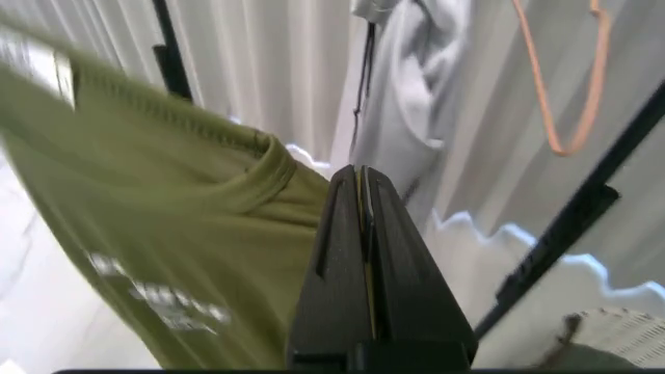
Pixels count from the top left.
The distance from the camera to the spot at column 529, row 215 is 114.5 centimetres.
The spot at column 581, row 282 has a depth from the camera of 111.7 centimetres.
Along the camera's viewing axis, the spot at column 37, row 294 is 102.4 centimetres out.
